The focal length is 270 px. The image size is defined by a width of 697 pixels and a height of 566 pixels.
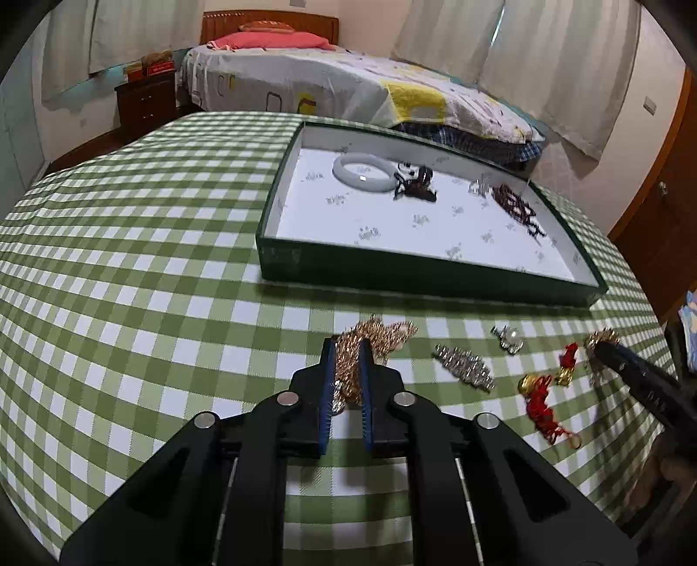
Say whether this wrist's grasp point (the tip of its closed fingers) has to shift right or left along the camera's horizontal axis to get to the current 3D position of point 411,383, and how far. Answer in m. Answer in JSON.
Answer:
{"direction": "right", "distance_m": 0.034}

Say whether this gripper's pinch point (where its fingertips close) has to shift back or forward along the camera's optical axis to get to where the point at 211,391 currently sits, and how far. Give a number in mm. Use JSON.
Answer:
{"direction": "back", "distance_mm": 20}

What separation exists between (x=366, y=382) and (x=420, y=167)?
0.871 feet

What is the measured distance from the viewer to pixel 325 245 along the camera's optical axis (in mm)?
137

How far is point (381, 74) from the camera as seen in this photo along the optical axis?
516 mm

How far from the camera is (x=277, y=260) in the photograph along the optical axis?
0.14 meters

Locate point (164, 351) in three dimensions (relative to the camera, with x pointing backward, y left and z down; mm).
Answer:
(-116, 100, 38)

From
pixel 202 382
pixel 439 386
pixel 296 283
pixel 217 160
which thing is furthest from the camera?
pixel 217 160

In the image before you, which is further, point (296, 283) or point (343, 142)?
point (343, 142)

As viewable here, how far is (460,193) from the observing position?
0.939 feet

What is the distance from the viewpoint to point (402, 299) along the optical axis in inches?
6.70

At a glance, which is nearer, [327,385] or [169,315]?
[327,385]

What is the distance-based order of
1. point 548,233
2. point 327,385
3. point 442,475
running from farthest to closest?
1. point 548,233
2. point 327,385
3. point 442,475

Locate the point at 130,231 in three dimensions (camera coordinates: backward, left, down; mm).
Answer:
(-162, 177, -40)

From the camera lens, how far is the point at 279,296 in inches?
6.08

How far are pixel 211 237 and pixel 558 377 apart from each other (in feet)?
0.91

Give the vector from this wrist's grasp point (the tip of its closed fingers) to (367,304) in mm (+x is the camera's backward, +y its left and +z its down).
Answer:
(-32, -12, -21)

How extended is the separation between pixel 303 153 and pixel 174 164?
0.491 feet

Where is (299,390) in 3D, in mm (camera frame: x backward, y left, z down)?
(-81, 16, 35)

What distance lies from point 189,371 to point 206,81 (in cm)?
161.9

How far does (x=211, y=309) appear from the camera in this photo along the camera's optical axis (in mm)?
139

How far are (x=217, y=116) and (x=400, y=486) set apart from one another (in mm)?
565

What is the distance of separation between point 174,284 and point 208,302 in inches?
1.17

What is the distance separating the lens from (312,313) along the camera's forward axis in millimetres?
151

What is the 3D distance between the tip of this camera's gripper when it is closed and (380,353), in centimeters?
2.2

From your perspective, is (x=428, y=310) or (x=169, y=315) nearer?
(x=169, y=315)

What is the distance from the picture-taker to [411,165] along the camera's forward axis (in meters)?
0.31
